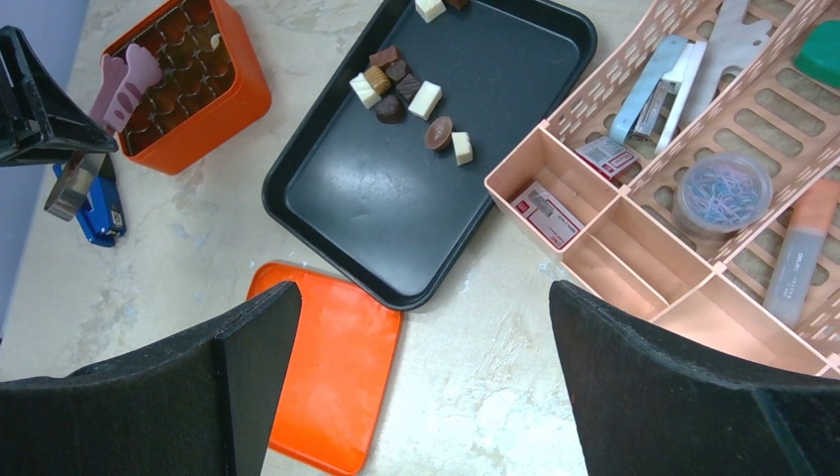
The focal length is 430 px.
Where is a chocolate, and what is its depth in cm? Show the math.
Pixel: (439, 134)
Endpoints: (437, 150), (440, 117)
Span in the image = sqrt((440 - 437)**2 + (150 - 117)**2) = 33 px
Actual span ~ 3.4 cm
Distance from the camera = focal length * actual span / span in the image = 430 * 3.4 / 33 = 44.3 cm
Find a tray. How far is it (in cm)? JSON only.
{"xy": [374, 198], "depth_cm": 47.0}
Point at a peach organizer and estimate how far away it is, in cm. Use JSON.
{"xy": [701, 273], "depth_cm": 30.4}
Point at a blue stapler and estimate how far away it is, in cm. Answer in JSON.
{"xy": [100, 218], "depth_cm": 55.7}
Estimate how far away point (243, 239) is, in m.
0.515
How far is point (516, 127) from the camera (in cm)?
43.6
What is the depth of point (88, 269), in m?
0.585
